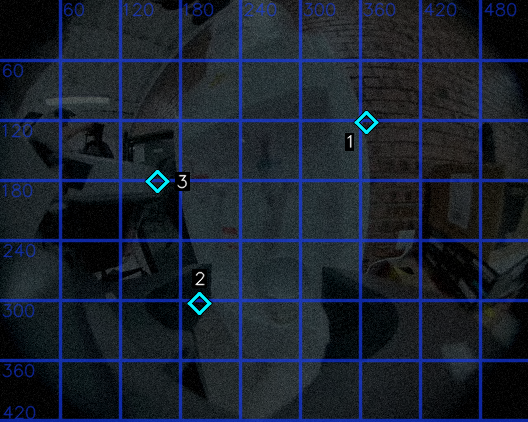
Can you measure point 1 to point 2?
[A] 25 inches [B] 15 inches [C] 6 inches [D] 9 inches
A
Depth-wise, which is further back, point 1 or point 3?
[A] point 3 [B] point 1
B
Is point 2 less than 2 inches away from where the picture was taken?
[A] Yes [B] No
B
